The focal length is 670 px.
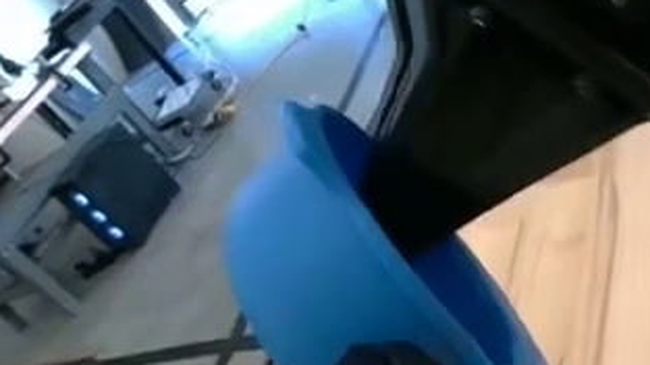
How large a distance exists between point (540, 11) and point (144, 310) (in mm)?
2237

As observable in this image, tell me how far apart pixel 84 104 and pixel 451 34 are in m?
2.98

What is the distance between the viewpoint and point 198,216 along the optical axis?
2.59m

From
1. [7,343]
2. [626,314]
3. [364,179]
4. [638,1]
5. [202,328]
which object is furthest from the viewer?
[7,343]

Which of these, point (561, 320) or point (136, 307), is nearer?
point (561, 320)

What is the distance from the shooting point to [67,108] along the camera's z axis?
9.320 feet

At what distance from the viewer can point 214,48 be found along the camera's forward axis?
356.4 cm

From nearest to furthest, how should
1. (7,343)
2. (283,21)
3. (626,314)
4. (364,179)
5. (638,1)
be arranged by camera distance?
(638,1) → (364,179) → (626,314) → (7,343) → (283,21)

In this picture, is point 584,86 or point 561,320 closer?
point 584,86

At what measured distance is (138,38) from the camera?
327.1cm

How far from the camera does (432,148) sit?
15.2cm

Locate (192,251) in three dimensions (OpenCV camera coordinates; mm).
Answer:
(-468, 248, 2351)

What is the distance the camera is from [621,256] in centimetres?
44.2

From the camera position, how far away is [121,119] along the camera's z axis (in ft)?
9.13

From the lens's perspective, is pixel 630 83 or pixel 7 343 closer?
pixel 630 83

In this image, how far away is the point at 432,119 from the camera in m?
0.15

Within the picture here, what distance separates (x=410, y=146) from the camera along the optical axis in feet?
0.50

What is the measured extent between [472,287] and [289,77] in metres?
3.04

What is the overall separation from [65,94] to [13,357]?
1105mm

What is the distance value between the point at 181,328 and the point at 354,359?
197.1 centimetres

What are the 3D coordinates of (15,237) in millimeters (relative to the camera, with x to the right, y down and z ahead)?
(-1167, 210, 2508)

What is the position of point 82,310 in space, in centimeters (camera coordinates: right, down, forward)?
(-94.8, 49.9, 257.0)
